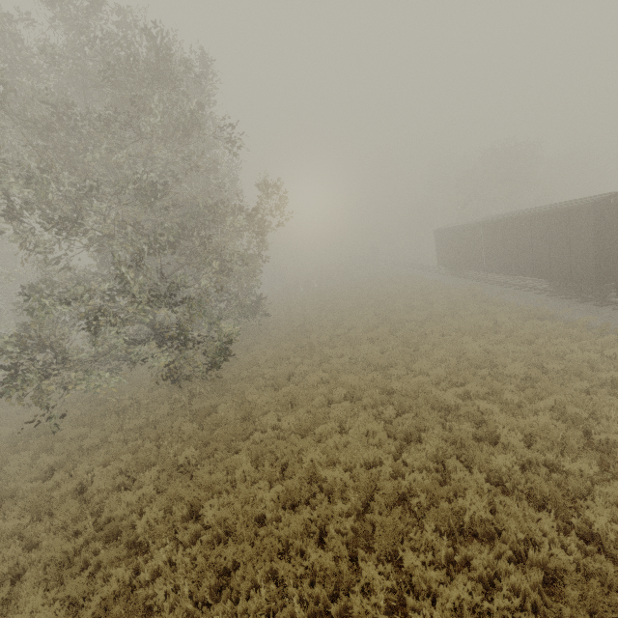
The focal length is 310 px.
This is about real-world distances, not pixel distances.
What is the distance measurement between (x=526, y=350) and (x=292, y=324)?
51.2 ft

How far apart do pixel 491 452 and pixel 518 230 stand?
15.8 metres

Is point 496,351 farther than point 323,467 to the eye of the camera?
Yes

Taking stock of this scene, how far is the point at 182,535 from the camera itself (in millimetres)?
6621

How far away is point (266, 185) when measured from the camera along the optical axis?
15.4 metres

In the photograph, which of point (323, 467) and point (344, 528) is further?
point (323, 467)

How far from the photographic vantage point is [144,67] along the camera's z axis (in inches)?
404

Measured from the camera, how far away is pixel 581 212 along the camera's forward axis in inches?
543

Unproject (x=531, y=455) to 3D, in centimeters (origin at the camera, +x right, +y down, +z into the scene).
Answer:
(498, 327, 691)

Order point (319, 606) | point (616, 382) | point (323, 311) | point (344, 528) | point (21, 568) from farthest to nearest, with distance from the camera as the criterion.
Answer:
point (323, 311) → point (616, 382) → point (21, 568) → point (344, 528) → point (319, 606)

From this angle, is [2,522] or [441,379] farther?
[441,379]

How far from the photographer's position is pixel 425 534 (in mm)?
5473

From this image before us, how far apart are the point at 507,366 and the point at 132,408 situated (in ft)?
49.3

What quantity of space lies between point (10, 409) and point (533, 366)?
25033 millimetres

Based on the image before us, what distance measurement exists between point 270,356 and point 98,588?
39.1 feet

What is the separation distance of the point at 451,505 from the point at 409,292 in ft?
77.7

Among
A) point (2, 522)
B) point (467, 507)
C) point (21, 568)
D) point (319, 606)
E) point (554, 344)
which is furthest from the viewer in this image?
point (554, 344)

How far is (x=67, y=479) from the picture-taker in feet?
31.5

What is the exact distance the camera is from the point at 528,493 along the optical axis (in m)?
6.42

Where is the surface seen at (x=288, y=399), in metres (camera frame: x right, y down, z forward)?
(-0.80, 3.46, 11.84)

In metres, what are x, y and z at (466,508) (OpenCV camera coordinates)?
(2.99, 3.78, 5.86)

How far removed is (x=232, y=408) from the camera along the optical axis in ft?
39.1

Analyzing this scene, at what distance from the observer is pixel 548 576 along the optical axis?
15.8 ft
